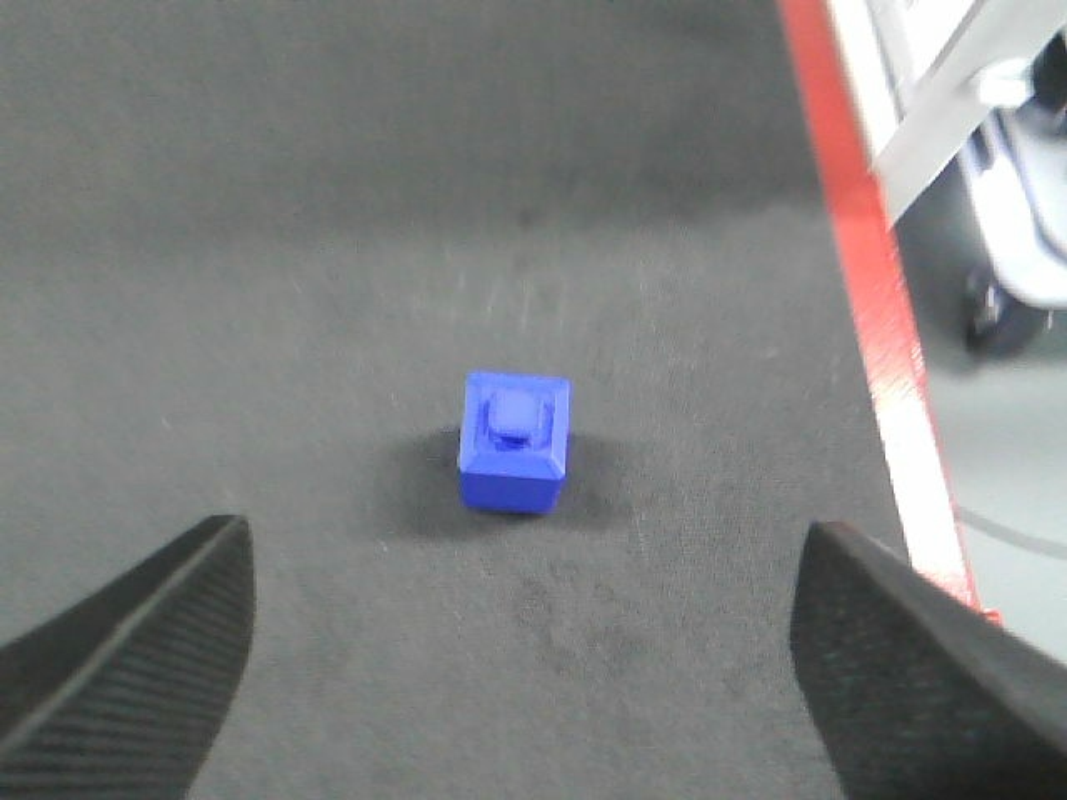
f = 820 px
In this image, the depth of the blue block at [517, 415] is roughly 345 mm.
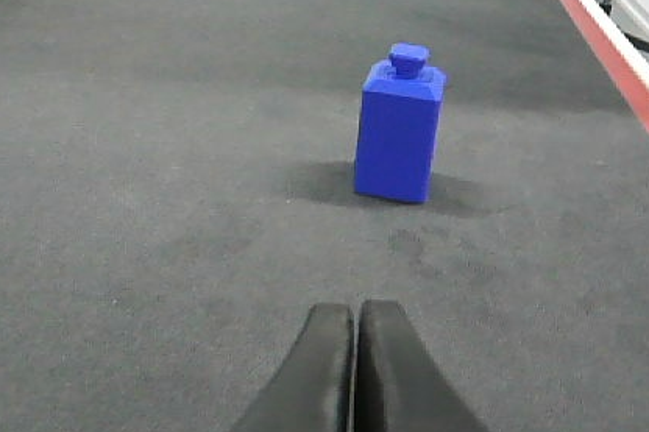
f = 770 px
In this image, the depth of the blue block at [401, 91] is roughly 447 mm.
